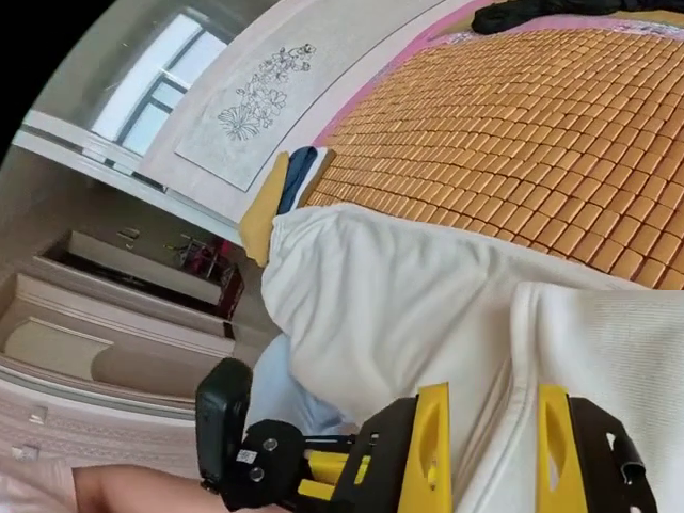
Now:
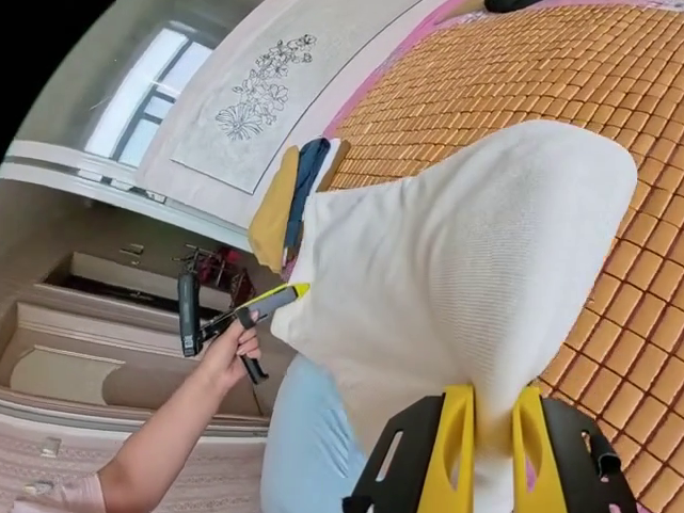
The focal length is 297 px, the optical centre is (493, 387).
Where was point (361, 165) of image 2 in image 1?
[341, 174]
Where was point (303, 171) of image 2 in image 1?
[291, 175]
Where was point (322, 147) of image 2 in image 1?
[310, 155]
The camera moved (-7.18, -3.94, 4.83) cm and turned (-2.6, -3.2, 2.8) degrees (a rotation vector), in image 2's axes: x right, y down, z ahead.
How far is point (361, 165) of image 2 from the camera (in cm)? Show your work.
Same point in image 1: (341, 174)
Lens distortion: too large to triangulate
Depth ≈ 50.4 cm
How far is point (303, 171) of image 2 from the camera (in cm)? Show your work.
Same point in image 1: (291, 175)
Lens distortion: too large to triangulate
Depth ≈ 49.7 cm
